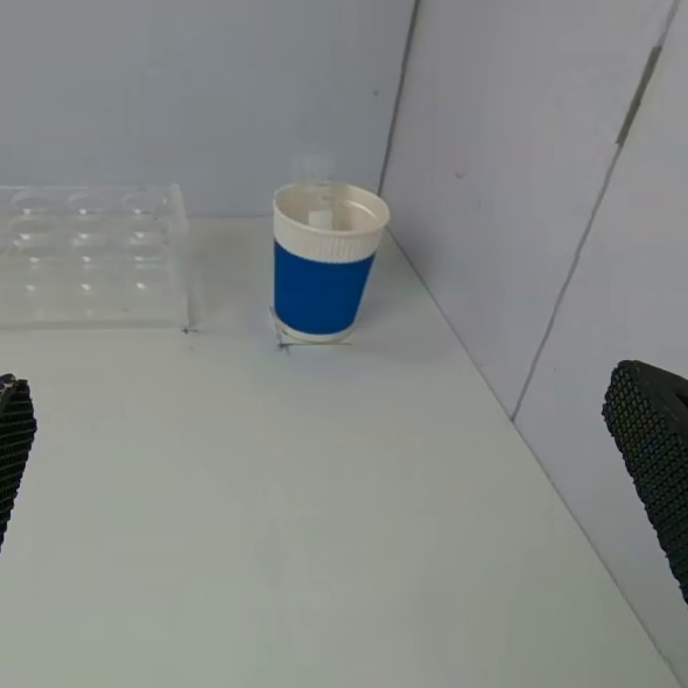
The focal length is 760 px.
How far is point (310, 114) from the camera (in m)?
0.629
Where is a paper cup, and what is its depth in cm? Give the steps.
Location: (330, 217)
Edges: (323, 342), (333, 184)
Apparent size = √((333 - 323)² + (342 - 184)²) = 158 px
True size ≈ 10.8 cm
Distance = focal length · true size / apparent size = 760 · 10.8 / 158 = 51.9 cm
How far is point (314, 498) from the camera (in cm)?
42.0
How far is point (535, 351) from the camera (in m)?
0.457
